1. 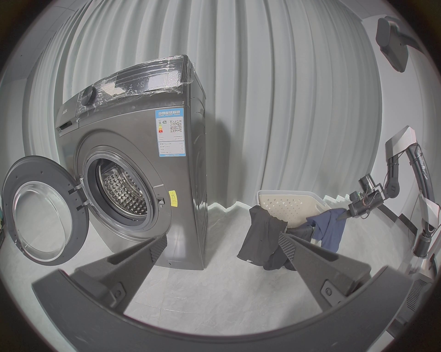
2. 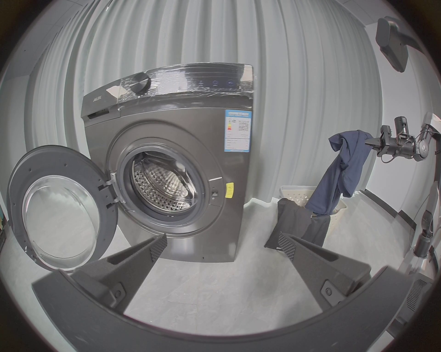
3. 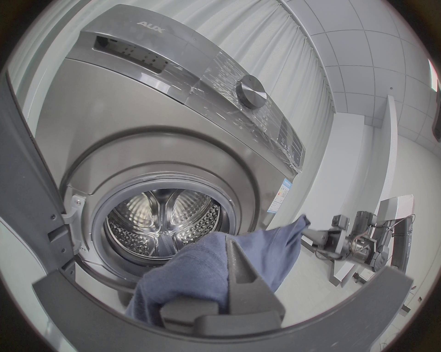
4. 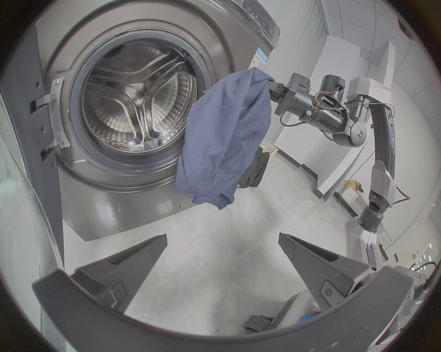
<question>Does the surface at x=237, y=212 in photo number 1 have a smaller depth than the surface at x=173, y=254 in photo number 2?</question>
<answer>no</answer>
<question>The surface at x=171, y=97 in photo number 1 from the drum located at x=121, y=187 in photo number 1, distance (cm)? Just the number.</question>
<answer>65.0</answer>
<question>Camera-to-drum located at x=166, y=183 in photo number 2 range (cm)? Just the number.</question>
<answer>67.1</answer>
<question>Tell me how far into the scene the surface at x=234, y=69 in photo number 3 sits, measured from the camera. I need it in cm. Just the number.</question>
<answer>15.2</answer>
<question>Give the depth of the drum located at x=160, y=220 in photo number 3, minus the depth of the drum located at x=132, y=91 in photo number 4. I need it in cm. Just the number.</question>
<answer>16.7</answer>
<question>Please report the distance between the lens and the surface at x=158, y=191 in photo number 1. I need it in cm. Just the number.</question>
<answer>31.3</answer>
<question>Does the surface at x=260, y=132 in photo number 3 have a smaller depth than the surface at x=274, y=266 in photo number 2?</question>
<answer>yes</answer>
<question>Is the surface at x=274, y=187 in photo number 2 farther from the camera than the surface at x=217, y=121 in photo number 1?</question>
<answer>yes</answer>
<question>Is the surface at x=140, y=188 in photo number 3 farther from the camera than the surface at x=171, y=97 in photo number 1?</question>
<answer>no</answer>
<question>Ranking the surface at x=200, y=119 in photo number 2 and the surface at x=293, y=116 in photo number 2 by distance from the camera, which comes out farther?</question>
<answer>surface at x=293, y=116 in photo number 2</answer>
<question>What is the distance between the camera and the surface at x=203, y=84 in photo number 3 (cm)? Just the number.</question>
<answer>13.3</answer>
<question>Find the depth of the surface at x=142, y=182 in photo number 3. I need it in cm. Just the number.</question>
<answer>15.0</answer>
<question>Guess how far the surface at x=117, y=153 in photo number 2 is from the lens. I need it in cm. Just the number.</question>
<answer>31.9</answer>
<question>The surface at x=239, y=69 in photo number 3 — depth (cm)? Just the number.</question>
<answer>15.9</answer>
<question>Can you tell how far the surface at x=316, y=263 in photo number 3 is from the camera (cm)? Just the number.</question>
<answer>125.1</answer>
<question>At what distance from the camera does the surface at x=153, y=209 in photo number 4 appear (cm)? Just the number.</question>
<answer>40.4</answer>
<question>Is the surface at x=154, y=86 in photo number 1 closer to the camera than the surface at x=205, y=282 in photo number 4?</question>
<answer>yes</answer>
